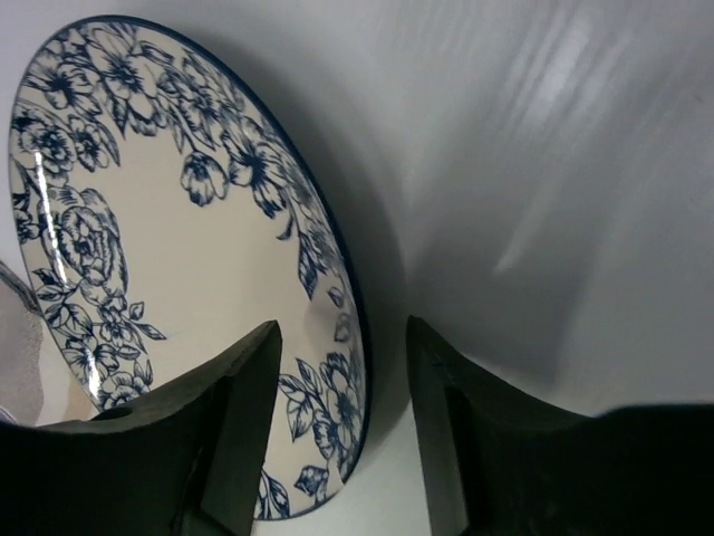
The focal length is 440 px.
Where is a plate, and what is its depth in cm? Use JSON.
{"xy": [176, 229], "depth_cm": 19.3}
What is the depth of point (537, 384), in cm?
12.9
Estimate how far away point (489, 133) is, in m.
0.116
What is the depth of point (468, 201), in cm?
12.4
